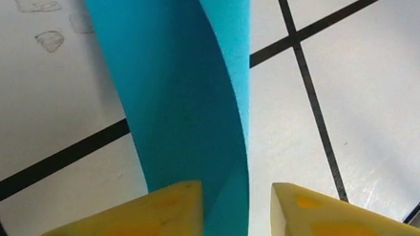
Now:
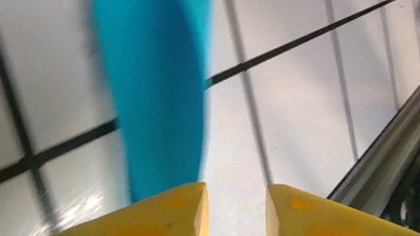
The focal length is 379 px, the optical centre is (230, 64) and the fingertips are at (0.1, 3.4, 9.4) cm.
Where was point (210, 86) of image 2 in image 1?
[250, 67]
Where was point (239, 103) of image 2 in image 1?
[292, 87]
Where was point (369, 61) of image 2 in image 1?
out of view
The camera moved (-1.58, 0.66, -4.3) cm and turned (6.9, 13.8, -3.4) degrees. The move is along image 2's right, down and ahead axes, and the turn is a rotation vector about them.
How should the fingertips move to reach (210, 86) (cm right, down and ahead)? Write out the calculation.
In image 1: (250, 67)
Lens distortion: small
Corrected for the turn = (250, 67) rotated by (-6.9, -13.8, 3.4) degrees = (156, 112)
Shift in x = 156 - 210 = -54 px
Pixels from centre = 156 - 230 = -74 px
Depth = (focal length * move right - pixels from centre * move ahead) / shift = (379 * (-1.58) - (-74) * (-4.3)) / (-54) = (-598.82 - 318.2) / (-54) = -917.02 / (-54) = 17.0 cm
Right of the camera = (x - centre x) * depth / focal length = (210 - 230) * 17.0 / 379 = -0.9 cm
Down from the camera = (y - centre y) * depth / focal length = (86 - 64) * 17.0 / 379 = 1.0 cm
From the fingertips = (right, down, depth) - fingertips = (-0.9, 1.0, 17.0) - (0.1, 3.4, 9.4) = (-1.0, -2.4, 7.6) cm
Would closing now pinch that exact spot? no
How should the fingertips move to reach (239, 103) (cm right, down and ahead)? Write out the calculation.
In image 1: (292, 87)
Lens distortion: small
Corrected for the turn = (292, 87) rotated by (-6.9, -13.8, 3.4) degrees = (197, 134)
Shift in x = 197 - 239 = -42 px
Pixels from centre = 197 - 230 = -33 px
Depth = (focal length * move right - pixels from centre * move ahead) / shift = (379 * (-1.58) - (-33) * (-4.3)) / (-42) = (-598.82 - 141.9) / (-42) = -740.72 / (-42) = 17.6 cm
Right of the camera = (x - centre x) * depth / focal length = (239 - 230) * 17.6 / 379 = 0.4 cm
Down from the camera = (y - centre y) * depth / focal length = (103 - 64) * 17.6 / 379 = 1.8 cm
From the fingertips = (right, down, depth) - fingertips = (0.4, 1.8, 17.6) - (0.1, 3.4, 9.4) = (0.3, -1.6, 8.2) cm
Would closing now pinch that exact spot? no
